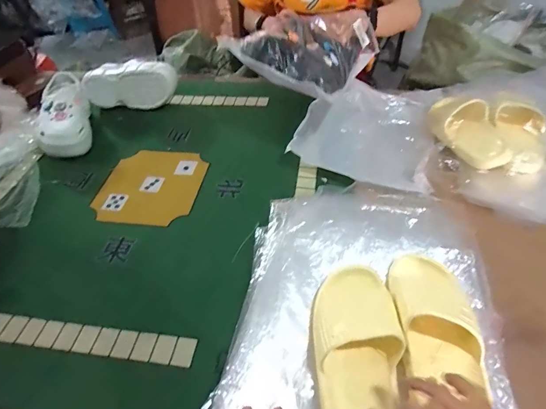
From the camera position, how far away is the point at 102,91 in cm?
86.8

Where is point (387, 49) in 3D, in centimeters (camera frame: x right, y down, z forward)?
(68.4, -92.4, 204.6)

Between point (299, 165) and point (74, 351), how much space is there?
1.660 ft

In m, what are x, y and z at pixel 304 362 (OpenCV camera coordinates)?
(0.042, 0.207, 0.451)

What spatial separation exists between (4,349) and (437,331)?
2.028 feet

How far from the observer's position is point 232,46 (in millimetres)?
700

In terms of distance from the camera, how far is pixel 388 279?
1.645ft

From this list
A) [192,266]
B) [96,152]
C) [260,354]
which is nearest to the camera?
[260,354]

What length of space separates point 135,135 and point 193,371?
603 mm

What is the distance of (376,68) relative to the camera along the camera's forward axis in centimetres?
211.7

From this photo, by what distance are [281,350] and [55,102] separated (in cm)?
73.2

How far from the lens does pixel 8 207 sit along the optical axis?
0.692 m

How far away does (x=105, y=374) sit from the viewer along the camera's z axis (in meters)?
0.492

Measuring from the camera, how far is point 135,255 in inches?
24.64

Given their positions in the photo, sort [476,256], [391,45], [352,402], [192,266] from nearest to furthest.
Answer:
[352,402] → [476,256] → [192,266] → [391,45]

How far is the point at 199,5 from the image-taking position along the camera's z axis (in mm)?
1481

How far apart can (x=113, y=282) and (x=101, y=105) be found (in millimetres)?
506

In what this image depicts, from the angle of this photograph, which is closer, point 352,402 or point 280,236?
point 352,402

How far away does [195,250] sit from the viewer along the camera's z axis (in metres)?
0.654

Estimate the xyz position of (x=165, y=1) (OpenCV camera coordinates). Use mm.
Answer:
(-420, -793, 1362)

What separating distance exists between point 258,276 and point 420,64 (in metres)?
0.815

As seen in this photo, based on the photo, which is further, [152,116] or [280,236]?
[152,116]

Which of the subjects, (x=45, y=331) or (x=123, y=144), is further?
(x=123, y=144)
